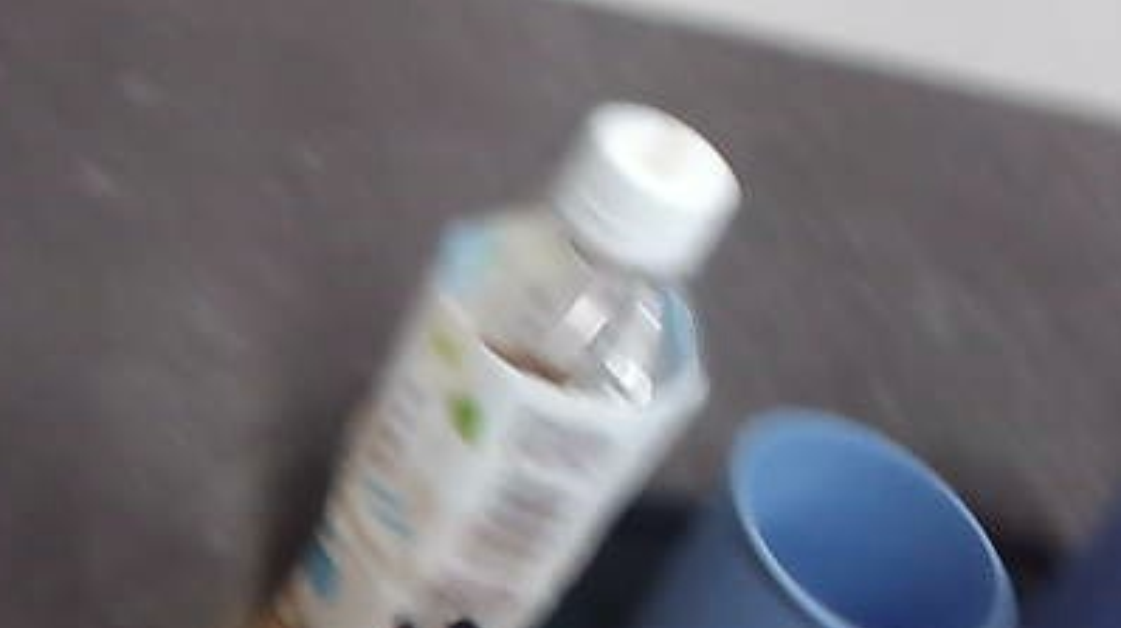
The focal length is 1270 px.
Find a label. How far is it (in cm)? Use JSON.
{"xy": [483, 482], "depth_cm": 26.7}
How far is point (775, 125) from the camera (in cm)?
74.1
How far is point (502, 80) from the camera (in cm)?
67.1
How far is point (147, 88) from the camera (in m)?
0.560
